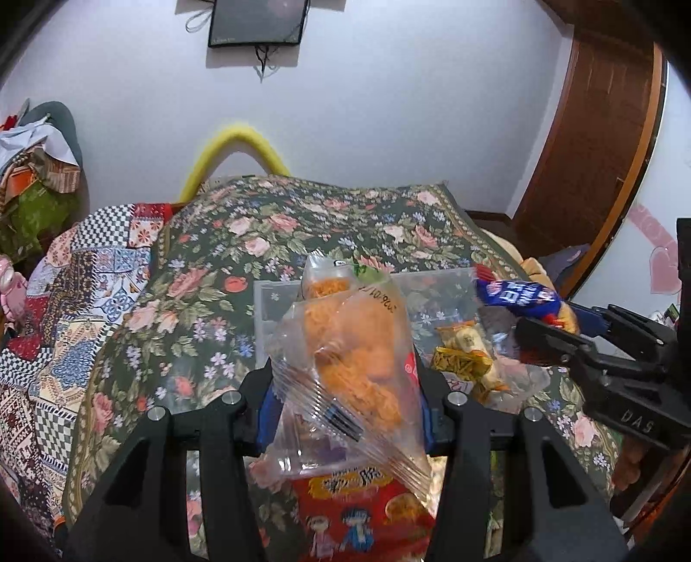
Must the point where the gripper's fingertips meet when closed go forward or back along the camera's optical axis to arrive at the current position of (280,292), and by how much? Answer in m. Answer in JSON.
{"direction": "forward", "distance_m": 0.102}

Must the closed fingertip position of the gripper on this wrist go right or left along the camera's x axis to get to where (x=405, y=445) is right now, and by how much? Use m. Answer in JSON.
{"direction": "right", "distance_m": 0.018}

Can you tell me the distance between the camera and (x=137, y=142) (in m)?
0.840

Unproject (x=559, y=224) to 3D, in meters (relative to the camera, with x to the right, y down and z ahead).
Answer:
(1.611, -0.419, 1.506)

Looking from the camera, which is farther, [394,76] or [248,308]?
[394,76]

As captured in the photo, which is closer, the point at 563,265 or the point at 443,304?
the point at 443,304

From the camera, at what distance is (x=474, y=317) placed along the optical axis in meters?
0.328

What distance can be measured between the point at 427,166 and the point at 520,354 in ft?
5.295

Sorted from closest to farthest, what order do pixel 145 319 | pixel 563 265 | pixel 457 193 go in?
pixel 145 319 → pixel 563 265 → pixel 457 193

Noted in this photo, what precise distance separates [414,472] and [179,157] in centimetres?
140.6

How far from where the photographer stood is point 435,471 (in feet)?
0.523

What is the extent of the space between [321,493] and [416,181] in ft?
5.500

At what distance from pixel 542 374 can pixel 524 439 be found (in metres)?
0.208

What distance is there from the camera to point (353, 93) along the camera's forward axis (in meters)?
1.068

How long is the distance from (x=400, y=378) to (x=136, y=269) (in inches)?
28.67

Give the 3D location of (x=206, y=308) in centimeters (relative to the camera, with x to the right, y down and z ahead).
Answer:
(-15.5, 3.2, 26.5)

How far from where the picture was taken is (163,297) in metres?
0.287

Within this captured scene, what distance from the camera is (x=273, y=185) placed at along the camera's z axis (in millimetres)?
563

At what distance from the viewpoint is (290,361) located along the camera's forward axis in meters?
0.079

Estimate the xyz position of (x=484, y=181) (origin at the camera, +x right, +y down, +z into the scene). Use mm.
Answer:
(1041, -738, 1713)

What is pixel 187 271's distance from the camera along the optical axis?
0.323 metres

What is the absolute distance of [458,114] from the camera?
4.184 feet

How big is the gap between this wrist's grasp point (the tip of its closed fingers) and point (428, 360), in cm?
18.1

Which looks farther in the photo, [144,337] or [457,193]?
[457,193]

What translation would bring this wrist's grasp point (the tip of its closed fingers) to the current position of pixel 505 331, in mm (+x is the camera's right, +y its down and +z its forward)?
(96, -3, 8)

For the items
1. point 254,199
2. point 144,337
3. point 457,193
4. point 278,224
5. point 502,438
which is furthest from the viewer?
point 457,193

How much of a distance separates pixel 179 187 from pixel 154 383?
49.47 inches
